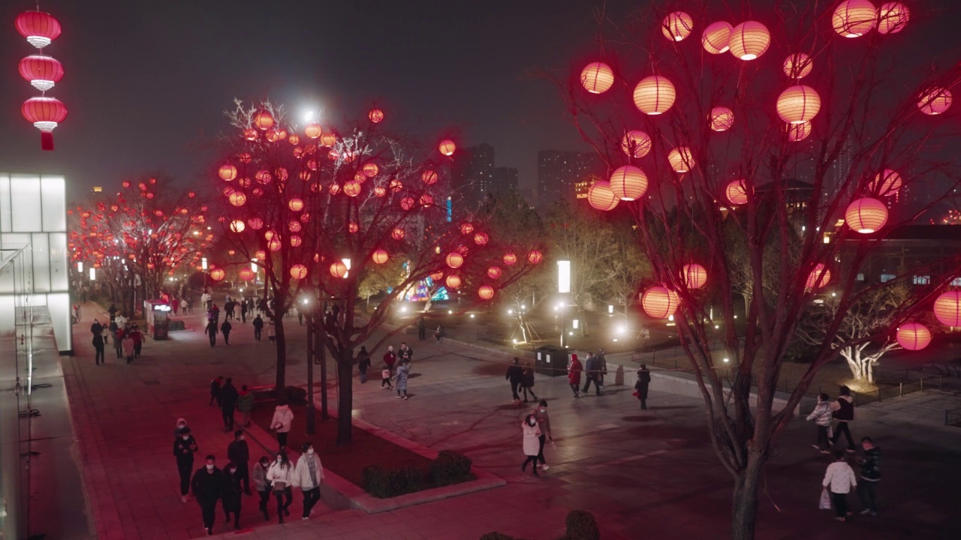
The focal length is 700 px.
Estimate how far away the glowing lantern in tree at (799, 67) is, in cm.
687.9
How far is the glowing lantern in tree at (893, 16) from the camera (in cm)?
656.2
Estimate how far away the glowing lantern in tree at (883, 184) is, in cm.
719.1
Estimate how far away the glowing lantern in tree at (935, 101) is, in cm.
660.2
